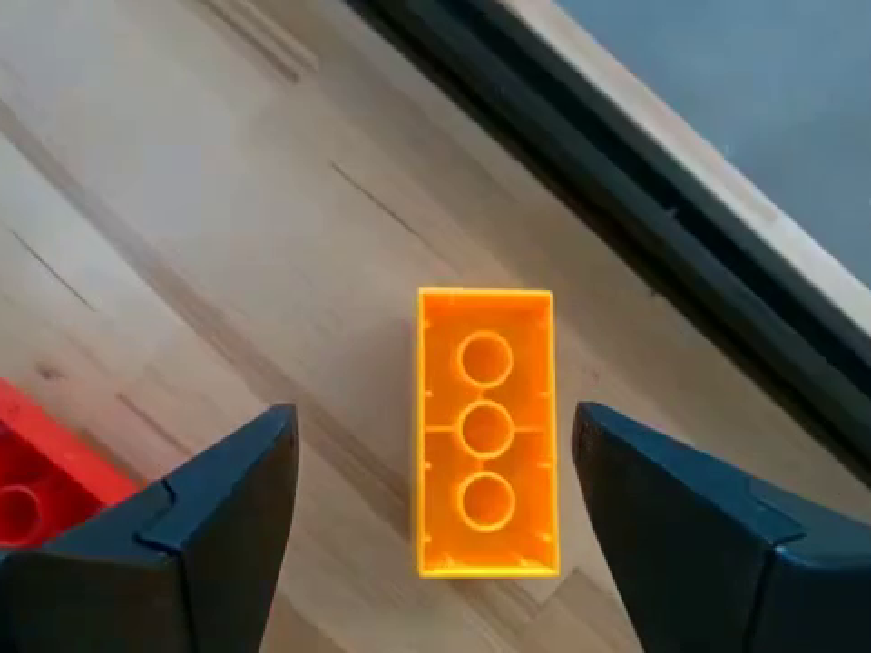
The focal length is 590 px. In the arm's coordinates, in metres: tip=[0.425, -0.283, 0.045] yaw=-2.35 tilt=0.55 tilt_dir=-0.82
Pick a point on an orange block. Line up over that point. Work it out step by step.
Orange block: pixel (487, 398)
Where the gripper would land: (429, 432)
Gap right in the picture ≈ 0.013 m
Gap up in the picture ≈ 0.008 m
Picture right, in the arm's axes = (cos(yaw), sin(yaw)) = (cos(-2.35), sin(-2.35)) = (-0.703, -0.711)
Picture up, in the arm's axes = (-sin(yaw), cos(yaw)) = (0.711, -0.703)
Move = gap right × picture right + gap up × picture up = 0.013 × (-0.703, -0.711) + 0.008 × (0.711, -0.703) = (-0.003, -0.015) m
Goal = tip + move = (0.425, -0.283) + (-0.003, -0.015) = (0.422, -0.298) m
Length of the move = √((-0.003)² + (-0.015)²) = 0.015 m
Lined up before the move (within 0.02 m)? 0.015 < 0.02, so yes
